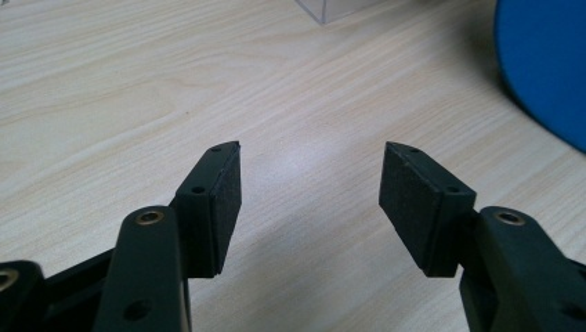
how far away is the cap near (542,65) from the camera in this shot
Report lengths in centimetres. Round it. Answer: 15
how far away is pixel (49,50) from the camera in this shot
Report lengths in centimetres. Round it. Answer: 18
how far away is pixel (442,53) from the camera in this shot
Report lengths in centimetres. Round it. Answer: 18
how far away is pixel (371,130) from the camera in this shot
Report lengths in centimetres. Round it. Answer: 15
